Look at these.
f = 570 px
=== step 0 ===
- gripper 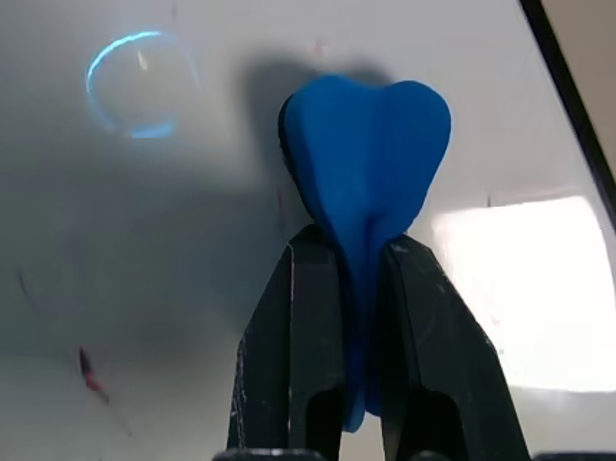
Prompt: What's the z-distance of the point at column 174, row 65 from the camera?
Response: approx. 0.12 m

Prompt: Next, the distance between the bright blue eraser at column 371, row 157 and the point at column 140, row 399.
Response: approx. 0.08 m

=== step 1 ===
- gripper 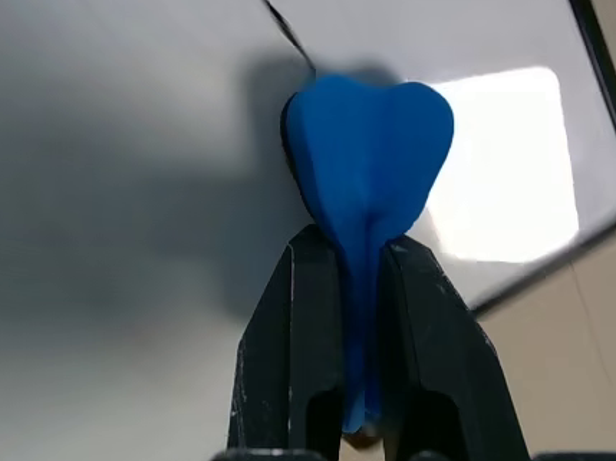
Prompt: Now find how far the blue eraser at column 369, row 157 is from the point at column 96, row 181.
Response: approx. 0.06 m

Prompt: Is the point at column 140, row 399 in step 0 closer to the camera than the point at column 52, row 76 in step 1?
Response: no

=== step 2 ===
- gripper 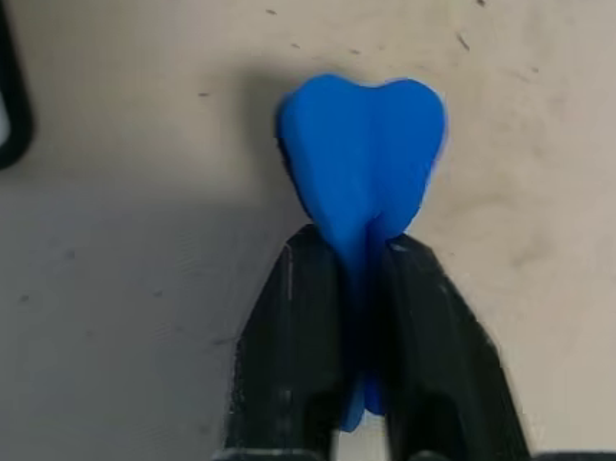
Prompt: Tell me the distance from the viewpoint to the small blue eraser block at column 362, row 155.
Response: approx. 0.11 m

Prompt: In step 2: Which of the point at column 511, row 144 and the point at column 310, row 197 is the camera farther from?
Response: the point at column 511, row 144

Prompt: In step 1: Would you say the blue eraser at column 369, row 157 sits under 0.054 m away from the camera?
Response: no

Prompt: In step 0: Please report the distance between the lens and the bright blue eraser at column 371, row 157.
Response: approx. 0.12 m

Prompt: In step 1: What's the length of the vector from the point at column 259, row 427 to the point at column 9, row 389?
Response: approx. 0.09 m

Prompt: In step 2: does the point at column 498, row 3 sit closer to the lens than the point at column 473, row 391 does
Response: no

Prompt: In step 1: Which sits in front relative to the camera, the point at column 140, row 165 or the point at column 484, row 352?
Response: the point at column 484, row 352

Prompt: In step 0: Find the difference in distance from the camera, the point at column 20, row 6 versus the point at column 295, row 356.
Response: approx. 0.04 m

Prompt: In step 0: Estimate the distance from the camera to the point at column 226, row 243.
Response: approx. 0.13 m

